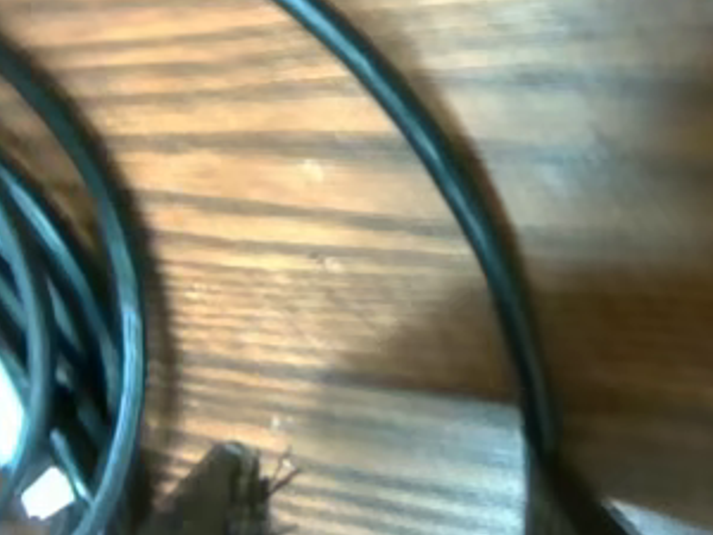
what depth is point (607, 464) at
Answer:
~10.1 cm
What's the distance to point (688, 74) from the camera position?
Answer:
~8.4 cm
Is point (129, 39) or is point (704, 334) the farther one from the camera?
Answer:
point (129, 39)
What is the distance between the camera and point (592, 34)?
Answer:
~8.8 cm
